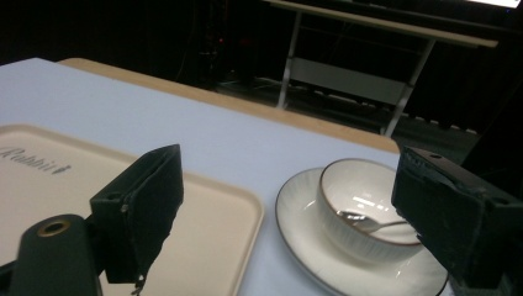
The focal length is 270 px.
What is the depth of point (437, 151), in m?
1.793
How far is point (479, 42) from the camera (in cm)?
96.2
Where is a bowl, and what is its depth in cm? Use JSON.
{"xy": [357, 180], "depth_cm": 30.8}
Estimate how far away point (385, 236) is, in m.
0.259
